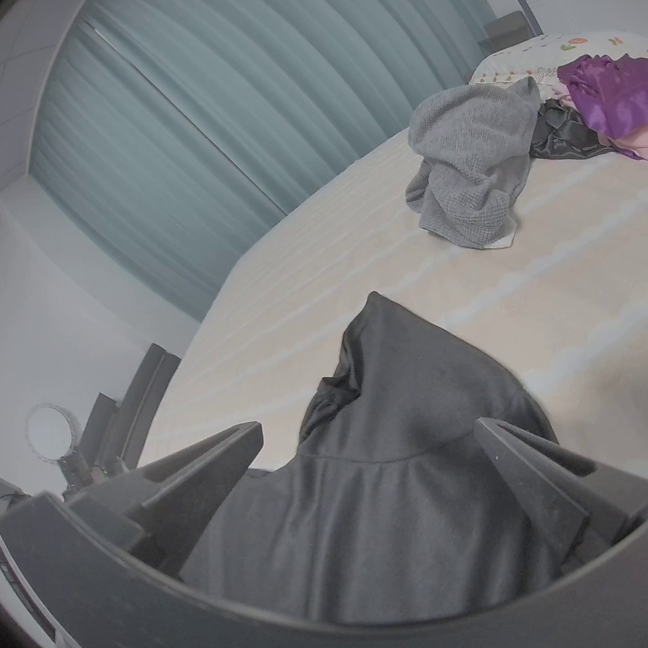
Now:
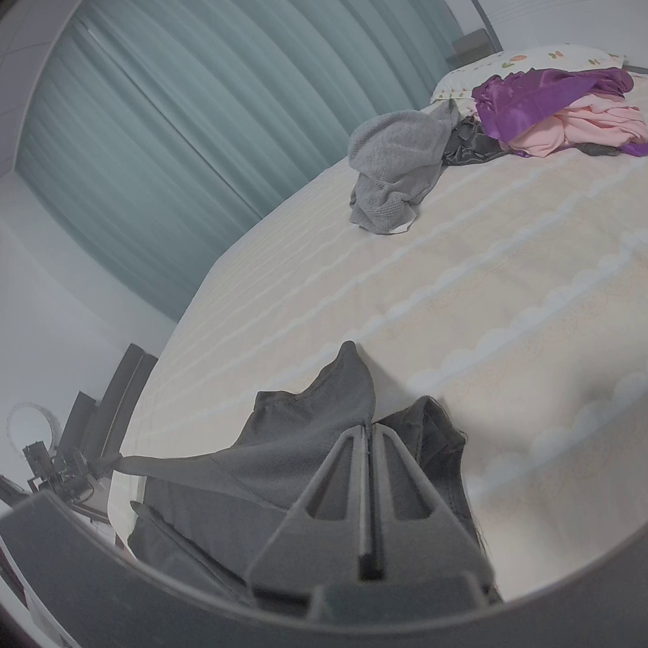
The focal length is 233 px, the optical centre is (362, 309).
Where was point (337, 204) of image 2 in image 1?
[386, 200]
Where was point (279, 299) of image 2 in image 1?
[321, 328]
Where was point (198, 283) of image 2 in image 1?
[220, 283]
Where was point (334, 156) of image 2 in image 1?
[364, 147]
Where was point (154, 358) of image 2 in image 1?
[177, 358]
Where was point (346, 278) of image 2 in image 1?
[427, 314]
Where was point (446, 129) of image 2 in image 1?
[533, 112]
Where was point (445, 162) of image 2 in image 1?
[532, 154]
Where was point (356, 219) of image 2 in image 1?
[430, 224]
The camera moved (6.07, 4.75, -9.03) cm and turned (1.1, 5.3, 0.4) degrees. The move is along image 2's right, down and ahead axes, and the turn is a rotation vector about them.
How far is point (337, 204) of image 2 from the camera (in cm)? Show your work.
Match in image 1: (386, 200)
Lens distortion: small
Without the rotation = (386, 200) rotated by (-1.1, -5.3, -0.4) degrees = (364, 206)
Disparity in x = 364 - 337 = 27 px
Pixels from centre = 364 - 362 = 2 px
Depth = (focal length * move right - pixels from centre * move ahead) / disparity = (233 * 6.07 - 2 * (-9.03)) / 27 = (1414.31 - (-18.06)) / 27 = 1432.37 / 27 = 53.1 cm
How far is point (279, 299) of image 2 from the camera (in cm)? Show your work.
Match in image 1: (321, 328)
Lens distortion: small
Without the rotation = (321, 328) rotated by (-1.1, -5.3, -0.4) degrees = (298, 333)
Disparity in y = 333 - 299 = 34 px
Pixels from centre = 333 - 309 = 24 px
Depth = (focal length * move down - pixels from centre * move ahead) / disparity = (233 * 4.75 - 24 * (-9.03)) / 34 = (1106.75 - (-216.72)) / 34 = 1323.47 / 34 = 38.9 cm
